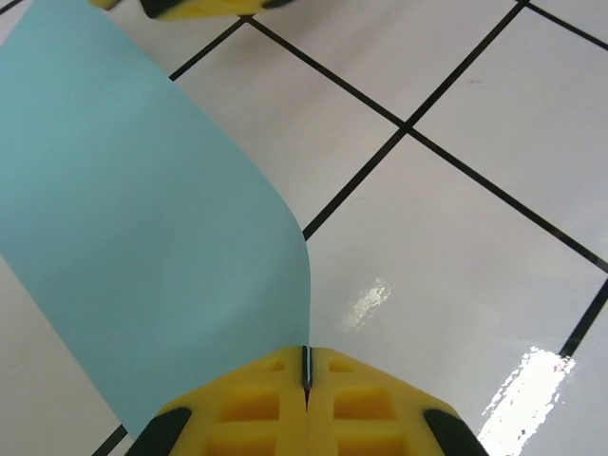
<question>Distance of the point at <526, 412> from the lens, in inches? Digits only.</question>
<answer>5.0</answer>
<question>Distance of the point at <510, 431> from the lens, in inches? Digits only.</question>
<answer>4.9</answer>
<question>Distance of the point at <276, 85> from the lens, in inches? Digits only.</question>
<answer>6.9</answer>
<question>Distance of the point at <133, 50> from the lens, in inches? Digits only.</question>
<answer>7.2</answer>
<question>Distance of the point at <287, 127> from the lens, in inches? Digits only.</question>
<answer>6.6</answer>
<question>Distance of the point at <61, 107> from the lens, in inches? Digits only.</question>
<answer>6.8</answer>
